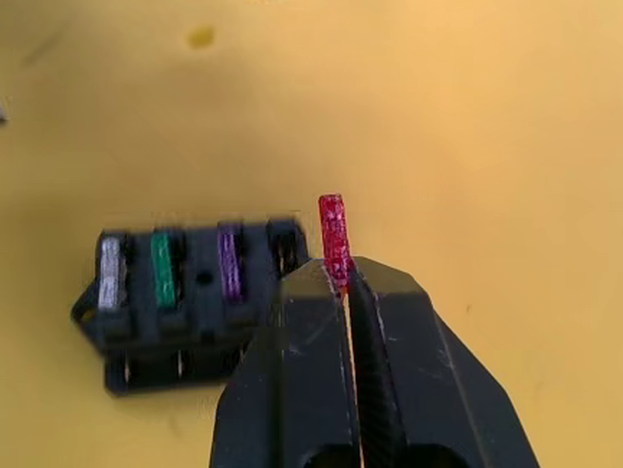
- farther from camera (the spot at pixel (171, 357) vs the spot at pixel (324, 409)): The spot at pixel (171, 357)
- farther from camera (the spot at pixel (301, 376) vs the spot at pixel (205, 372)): The spot at pixel (205, 372)
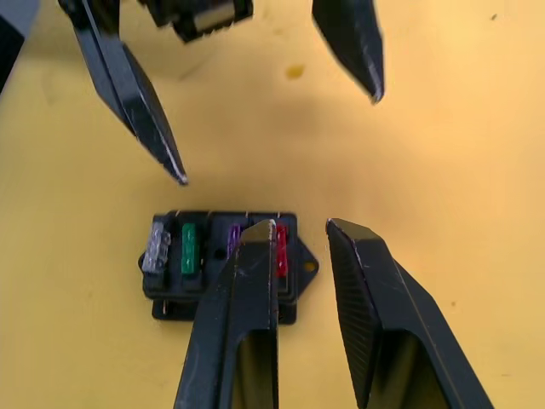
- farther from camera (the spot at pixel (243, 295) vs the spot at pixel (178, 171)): The spot at pixel (178, 171)
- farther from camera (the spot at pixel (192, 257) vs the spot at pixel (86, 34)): The spot at pixel (192, 257)
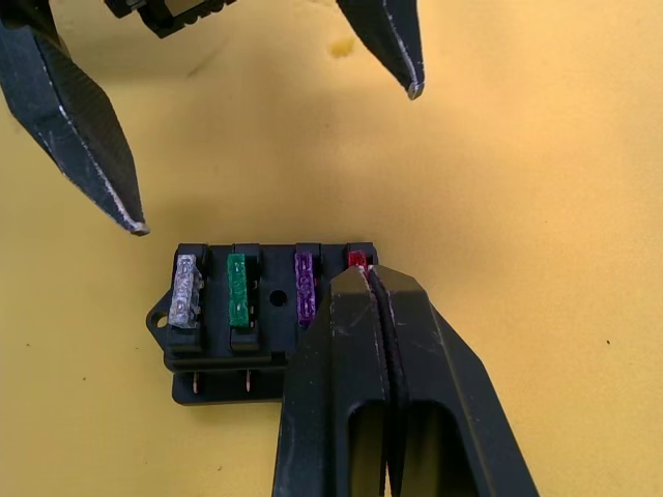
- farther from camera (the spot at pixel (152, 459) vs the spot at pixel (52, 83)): The spot at pixel (152, 459)
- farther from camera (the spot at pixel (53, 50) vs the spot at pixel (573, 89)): The spot at pixel (573, 89)
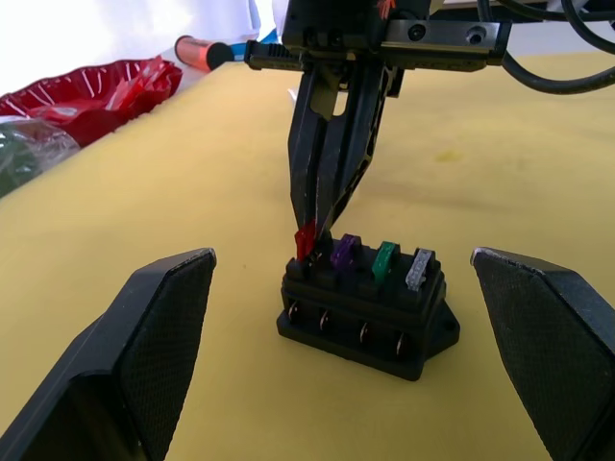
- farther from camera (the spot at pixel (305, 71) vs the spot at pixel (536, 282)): The spot at pixel (305, 71)
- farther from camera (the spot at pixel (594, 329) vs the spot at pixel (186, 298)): The spot at pixel (186, 298)
